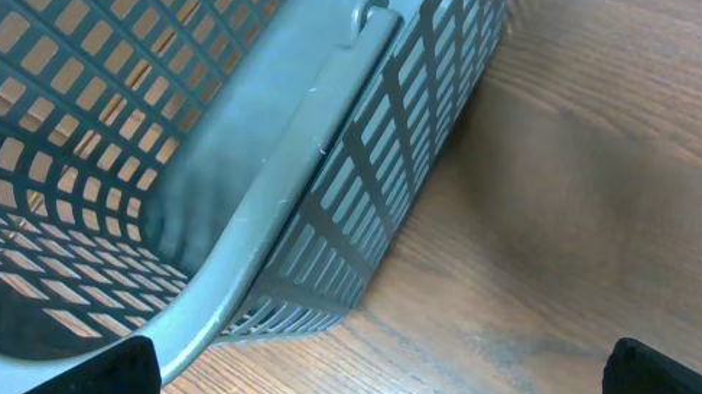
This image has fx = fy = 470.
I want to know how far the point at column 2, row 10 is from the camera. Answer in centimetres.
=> 31.5 cm from the camera.
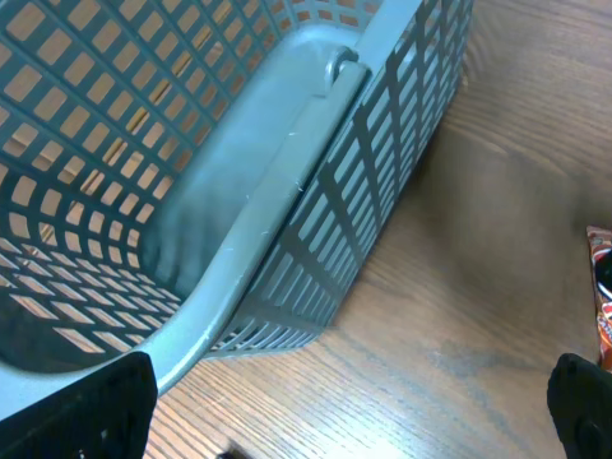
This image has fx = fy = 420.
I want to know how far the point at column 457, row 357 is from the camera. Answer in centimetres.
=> 35.6 cm from the camera.
